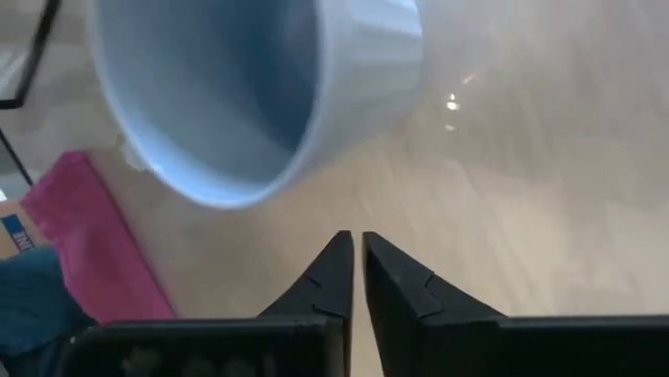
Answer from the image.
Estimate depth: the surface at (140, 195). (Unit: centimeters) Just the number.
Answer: 28.8
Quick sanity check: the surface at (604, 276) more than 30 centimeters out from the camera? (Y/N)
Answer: N
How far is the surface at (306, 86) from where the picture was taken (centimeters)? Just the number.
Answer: 16.5
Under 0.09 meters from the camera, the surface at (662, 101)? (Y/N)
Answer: N
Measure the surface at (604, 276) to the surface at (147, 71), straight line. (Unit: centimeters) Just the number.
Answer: 19.5
